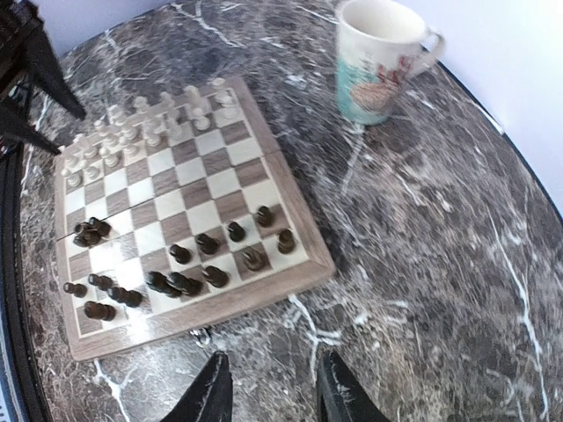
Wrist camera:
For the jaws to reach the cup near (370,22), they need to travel four inches right, six inches up and eleven inches forward.
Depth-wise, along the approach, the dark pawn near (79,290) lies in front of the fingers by five inches.
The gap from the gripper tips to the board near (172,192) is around ten inches.
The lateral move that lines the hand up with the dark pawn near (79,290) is eight inches left.
